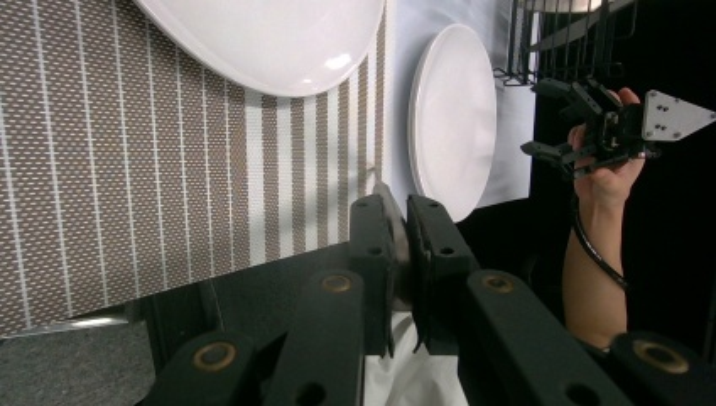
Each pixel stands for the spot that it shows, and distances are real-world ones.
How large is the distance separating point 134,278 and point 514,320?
17.2cm

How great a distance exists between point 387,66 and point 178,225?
21.4 centimetres

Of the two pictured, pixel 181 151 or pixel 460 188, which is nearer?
pixel 181 151

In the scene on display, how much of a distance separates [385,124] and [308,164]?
98 millimetres

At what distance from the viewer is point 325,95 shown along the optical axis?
0.843 feet

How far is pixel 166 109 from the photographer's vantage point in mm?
173

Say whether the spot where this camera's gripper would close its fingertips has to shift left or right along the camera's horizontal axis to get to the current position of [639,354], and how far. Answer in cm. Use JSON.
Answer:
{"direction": "right", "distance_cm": 3.3}

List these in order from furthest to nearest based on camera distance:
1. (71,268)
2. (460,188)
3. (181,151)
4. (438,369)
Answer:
1. (438,369)
2. (460,188)
3. (181,151)
4. (71,268)

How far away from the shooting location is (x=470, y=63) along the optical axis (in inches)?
16.03

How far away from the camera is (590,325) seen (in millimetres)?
538

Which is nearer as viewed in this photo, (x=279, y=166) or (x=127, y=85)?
(x=127, y=85)

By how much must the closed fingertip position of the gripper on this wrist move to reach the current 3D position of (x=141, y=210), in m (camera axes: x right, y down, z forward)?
(-0.111, -0.004, 0.056)

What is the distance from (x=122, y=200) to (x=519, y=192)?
25.52 inches

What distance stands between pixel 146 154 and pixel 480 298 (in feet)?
0.535

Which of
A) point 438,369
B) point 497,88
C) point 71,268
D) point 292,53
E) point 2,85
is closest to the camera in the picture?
point 2,85

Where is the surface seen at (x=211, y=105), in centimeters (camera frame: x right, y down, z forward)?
(-7.7, -5.1, 19.1)

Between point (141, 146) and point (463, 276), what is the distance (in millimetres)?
156

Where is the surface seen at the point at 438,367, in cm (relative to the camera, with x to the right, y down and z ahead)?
(10.3, 21.1, 47.0)

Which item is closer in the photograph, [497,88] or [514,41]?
[514,41]

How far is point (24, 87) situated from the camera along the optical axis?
0.134 m

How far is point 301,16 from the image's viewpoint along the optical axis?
8.98 inches

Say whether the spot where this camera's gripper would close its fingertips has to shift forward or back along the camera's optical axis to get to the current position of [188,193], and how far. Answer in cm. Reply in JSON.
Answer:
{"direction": "forward", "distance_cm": 7.3}

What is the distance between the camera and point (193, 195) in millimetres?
189

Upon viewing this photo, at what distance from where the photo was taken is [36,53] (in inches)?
5.32

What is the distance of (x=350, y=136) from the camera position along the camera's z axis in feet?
0.927

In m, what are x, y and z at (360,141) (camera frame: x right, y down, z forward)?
(0.002, -0.050, 0.293)

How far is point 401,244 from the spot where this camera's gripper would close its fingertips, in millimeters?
17
